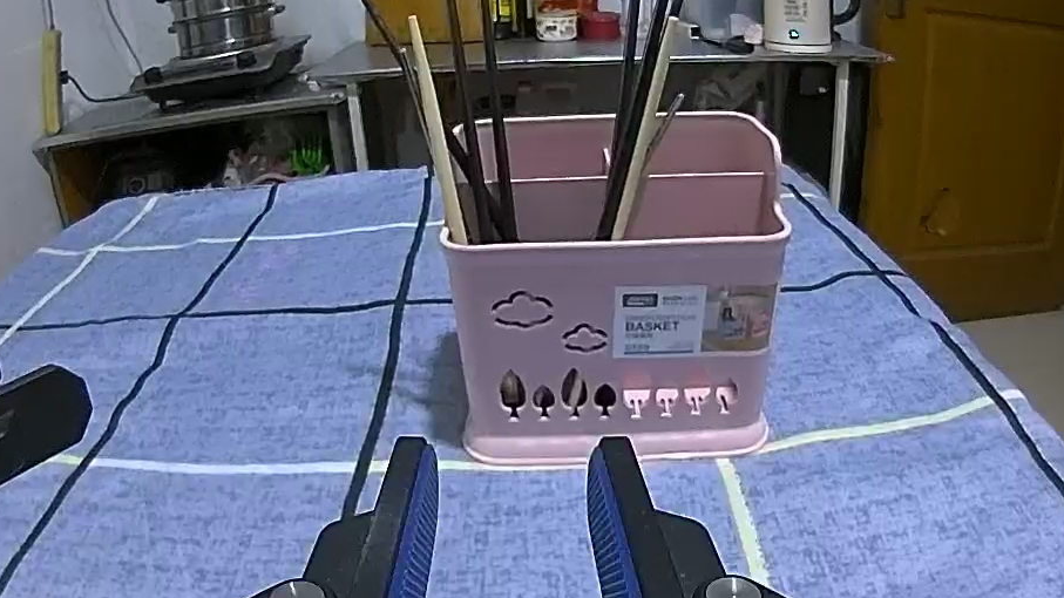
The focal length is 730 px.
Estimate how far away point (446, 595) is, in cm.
25.6
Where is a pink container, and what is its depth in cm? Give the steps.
Position in the image: (644, 337)
Edge pixels: (453, 294), (779, 280)
Span in the image = √((779 − 453)² + (294 − 280)²) = 326 px
Actual span ≈ 13.6 cm
Distance = focal length × actual span / span in the image = 730 × 13.6 / 326 = 30.5 cm
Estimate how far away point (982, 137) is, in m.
1.459
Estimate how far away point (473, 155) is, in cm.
31.7
